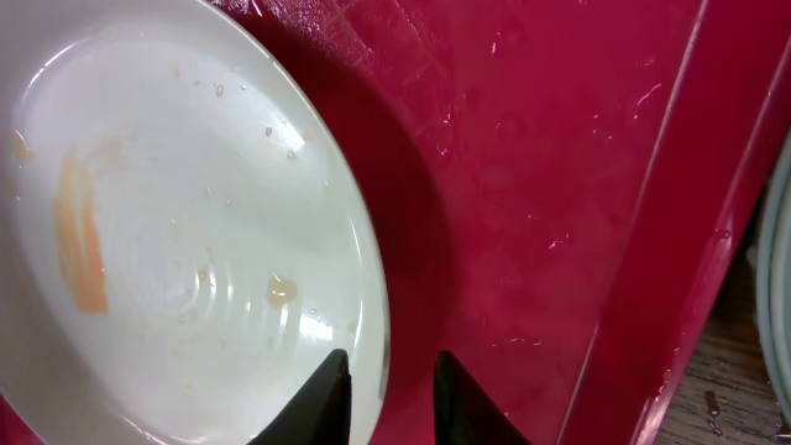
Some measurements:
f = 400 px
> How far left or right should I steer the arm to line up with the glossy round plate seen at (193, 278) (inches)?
Roughly 2.7 in left for the glossy round plate seen at (193, 278).
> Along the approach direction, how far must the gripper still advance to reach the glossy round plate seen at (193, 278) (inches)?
Approx. 1.8 in.
